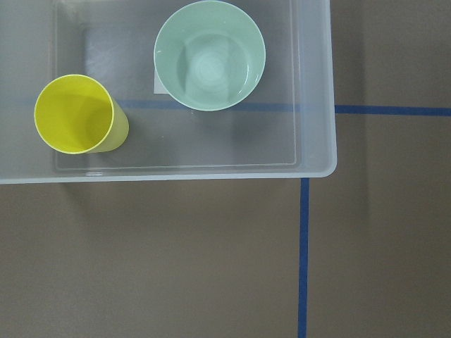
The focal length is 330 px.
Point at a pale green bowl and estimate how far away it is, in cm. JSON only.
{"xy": [209, 55], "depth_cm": 39.3}
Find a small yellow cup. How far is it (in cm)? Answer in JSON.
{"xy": [74, 113], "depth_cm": 36.1}
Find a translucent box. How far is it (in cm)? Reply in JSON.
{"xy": [318, 141], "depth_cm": 32.8}
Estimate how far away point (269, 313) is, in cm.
38.2
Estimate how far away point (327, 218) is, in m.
0.384
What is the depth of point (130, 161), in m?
0.390
